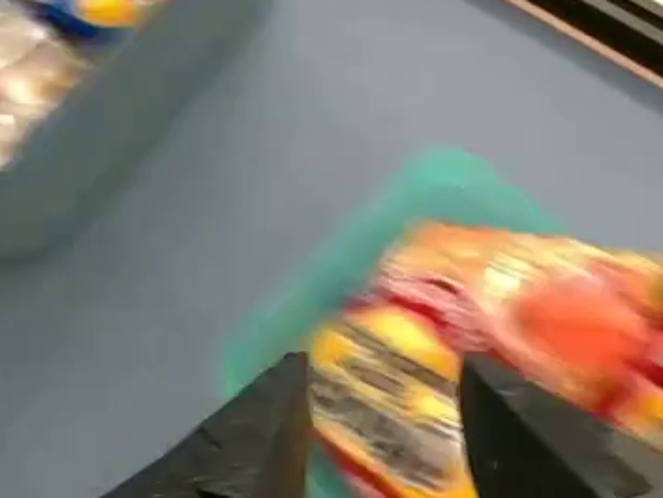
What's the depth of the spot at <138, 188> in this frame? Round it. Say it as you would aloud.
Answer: thirty-two centimetres
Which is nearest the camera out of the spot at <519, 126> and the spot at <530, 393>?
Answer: the spot at <530, 393>
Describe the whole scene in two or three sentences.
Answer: A blurry view looks down on a grey surface, with a green bin of shiny red, orange and yellow packets at the lower right. Two dark gripper fingers reach in from the bottom edge over the packets. Part of a grey bin with more items in it shows at the upper left.
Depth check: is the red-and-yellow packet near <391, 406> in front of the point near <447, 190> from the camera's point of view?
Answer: yep
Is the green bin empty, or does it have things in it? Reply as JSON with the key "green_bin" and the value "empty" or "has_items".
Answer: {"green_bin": "has_items"}
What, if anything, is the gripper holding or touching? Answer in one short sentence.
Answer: The gripper's fingers are on either side of a yellow packet with dark and pale markings, but the blur makes it unclear whether they are touching it.
